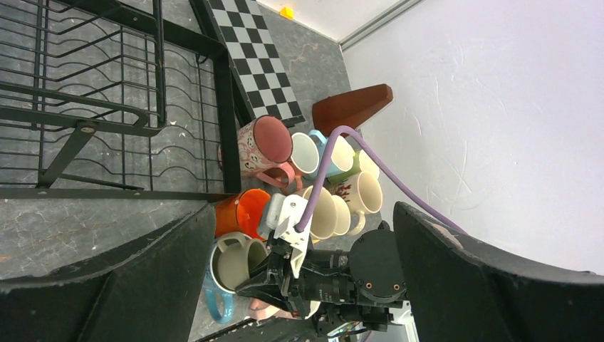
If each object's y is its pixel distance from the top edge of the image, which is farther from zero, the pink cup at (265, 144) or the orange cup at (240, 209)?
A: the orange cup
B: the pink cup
A
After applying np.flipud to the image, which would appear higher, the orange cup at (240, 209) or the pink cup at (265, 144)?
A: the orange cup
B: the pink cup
A
